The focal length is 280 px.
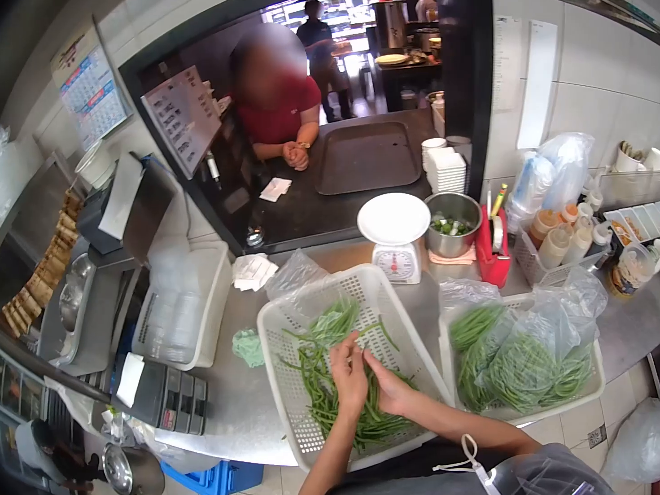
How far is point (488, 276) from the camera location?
568 millimetres

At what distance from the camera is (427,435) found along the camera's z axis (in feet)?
1.20

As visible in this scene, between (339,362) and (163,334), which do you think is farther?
(163,334)

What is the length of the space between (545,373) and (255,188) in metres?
1.01

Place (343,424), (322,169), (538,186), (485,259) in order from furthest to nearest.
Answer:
(322,169) → (485,259) → (538,186) → (343,424)

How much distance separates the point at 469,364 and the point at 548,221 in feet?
1.19

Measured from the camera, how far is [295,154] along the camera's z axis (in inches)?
38.44

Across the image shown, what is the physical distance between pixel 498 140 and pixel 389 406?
2.056 feet

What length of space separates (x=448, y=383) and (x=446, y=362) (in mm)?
42

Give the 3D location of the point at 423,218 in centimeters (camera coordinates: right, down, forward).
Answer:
(20.0, -6.3, 57.2)

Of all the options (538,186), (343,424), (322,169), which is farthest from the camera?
(322,169)

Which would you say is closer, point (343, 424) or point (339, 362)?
point (343, 424)

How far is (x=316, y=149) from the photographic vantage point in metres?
1.10

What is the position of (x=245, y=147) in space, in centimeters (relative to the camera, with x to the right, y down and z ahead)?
(-36.0, -40.7, 105.5)

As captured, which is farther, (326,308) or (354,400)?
(326,308)

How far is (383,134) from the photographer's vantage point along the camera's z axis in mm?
1062

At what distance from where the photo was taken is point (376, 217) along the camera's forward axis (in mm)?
603

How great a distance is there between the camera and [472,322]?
0.46 meters

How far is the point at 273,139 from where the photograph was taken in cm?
115.2

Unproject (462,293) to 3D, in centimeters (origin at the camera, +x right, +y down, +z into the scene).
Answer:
(22.9, 8.2, 43.6)

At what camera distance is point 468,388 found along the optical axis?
436mm

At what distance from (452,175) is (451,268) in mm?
271

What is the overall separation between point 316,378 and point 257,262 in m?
0.38
